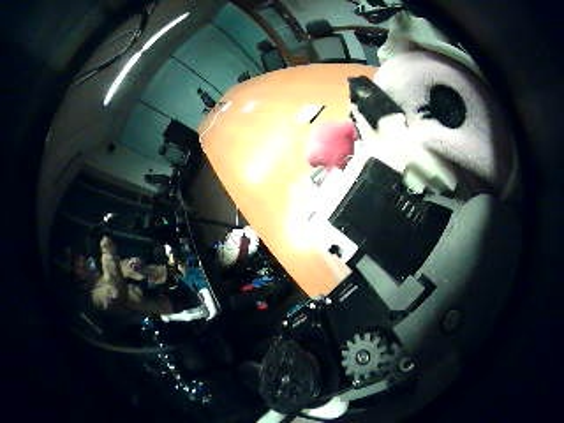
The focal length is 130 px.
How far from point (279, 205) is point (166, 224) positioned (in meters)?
0.749

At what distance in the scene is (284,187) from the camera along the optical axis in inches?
25.10

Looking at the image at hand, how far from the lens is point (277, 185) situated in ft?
2.185

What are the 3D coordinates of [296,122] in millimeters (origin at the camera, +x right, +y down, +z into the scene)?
(108, -523, 722)

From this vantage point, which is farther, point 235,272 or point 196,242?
point 235,272

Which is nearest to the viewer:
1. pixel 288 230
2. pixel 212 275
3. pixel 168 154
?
pixel 288 230

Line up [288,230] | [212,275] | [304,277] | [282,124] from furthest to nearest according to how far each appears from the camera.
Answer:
1. [282,124]
2. [212,275]
3. [288,230]
4. [304,277]

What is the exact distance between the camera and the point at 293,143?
68.8 centimetres

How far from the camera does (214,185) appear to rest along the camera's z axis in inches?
108.06

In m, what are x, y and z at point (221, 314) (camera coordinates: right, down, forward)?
(-0.295, 0.542, 0.522)

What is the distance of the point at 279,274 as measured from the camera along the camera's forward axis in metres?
1.103

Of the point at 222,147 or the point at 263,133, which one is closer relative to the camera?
the point at 263,133

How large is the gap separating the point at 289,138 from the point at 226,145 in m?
0.727

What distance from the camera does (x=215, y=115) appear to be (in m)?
1.855

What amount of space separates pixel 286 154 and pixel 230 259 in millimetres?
1147

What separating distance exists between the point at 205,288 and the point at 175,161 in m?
4.547

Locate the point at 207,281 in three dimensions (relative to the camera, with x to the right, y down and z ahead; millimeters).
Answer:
(-392, 399, 610)

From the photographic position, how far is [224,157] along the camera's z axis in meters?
1.069

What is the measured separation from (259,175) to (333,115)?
0.538 metres

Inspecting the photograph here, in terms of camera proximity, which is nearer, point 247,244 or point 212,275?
point 212,275

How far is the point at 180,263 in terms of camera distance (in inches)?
33.07

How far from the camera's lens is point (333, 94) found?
0.634 metres

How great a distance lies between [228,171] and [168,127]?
4.378 meters
